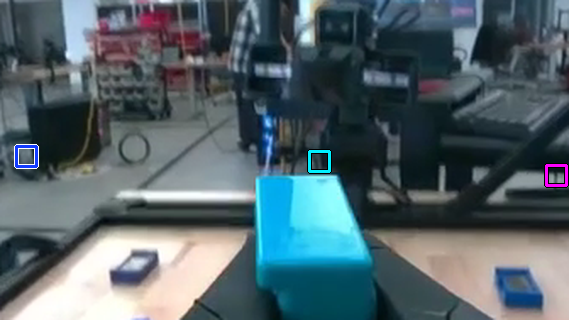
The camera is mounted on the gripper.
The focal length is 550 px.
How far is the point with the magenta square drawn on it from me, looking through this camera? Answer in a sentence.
That's 0.97 metres.
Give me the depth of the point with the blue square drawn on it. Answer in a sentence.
I'd estimate 4.30 metres.
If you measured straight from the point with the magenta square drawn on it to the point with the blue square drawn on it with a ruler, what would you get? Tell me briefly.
Looks like 4.20 metres.
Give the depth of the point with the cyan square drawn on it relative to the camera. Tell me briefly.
About 0.75 metres from the camera.
